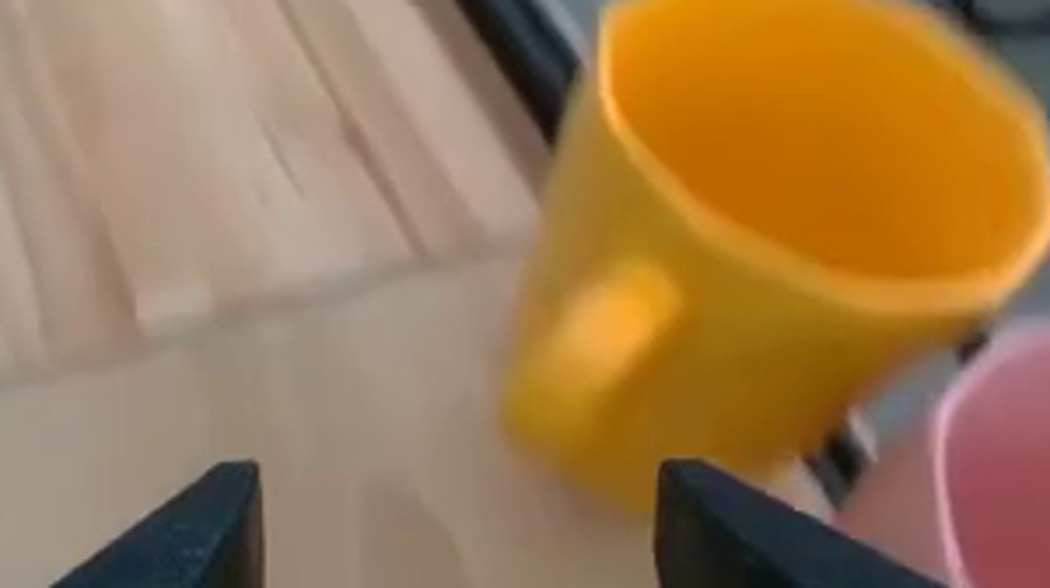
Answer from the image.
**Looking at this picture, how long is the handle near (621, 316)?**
3.6 centimeters

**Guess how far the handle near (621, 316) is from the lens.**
19.1 centimeters

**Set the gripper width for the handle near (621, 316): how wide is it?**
1.4 centimeters

